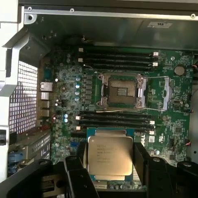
Roughly how much farther back than point (140,10) is point (168,53), in meters? -> 0.148 meters
Under 0.77 meters from the camera, point (82,39)? -> yes
camera distance: point (23,98) less than the cpu at pixel (110,160)? -> no
distance from camera to point (77,119), in meters? -> 0.322 meters
hey which is further back, point (63,169) or point (89,79) -> point (89,79)
